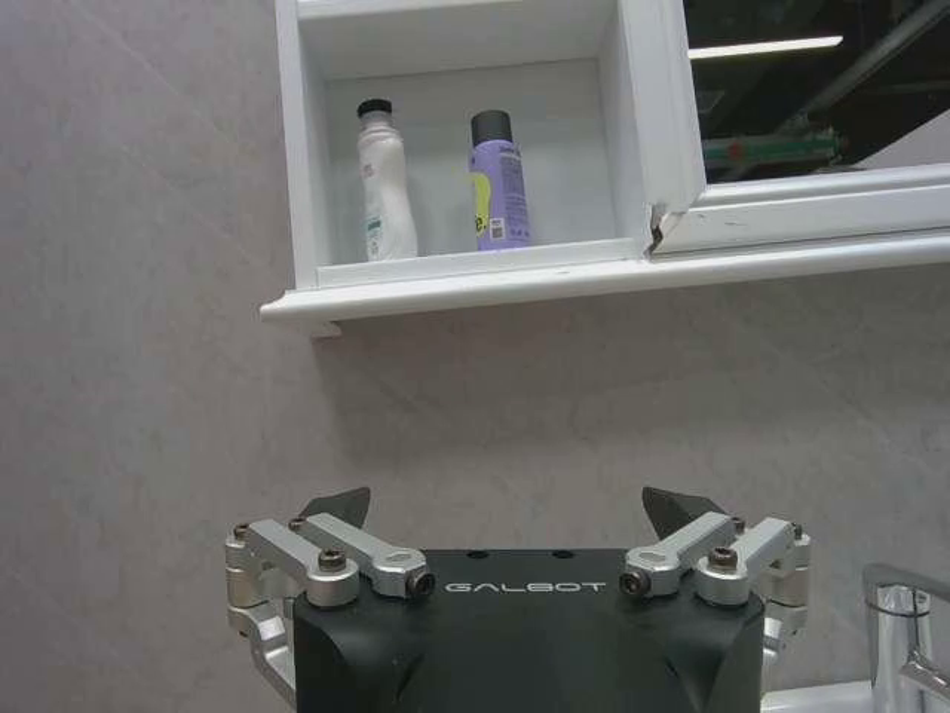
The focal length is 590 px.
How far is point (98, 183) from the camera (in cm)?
57.1
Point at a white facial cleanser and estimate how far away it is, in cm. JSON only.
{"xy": [386, 186], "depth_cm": 49.0}
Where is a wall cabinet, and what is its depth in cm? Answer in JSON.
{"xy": [446, 288], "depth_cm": 43.5}
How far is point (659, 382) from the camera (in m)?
0.55
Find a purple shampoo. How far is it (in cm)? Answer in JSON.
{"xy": [498, 183], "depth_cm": 47.4}
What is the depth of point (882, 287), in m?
0.56
